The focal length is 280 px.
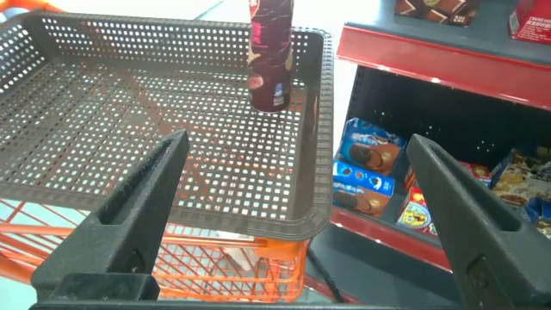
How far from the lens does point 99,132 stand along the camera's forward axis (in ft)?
1.35

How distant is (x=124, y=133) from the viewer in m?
0.41

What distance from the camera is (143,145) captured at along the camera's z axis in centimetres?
39.5

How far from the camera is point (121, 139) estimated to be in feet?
1.31

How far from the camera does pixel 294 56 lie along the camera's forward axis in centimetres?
46.0

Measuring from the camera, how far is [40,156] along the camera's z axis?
38.3 cm

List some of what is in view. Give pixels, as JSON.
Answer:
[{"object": "cart", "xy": [103, 102]}, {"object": "chips can", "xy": [271, 59]}]
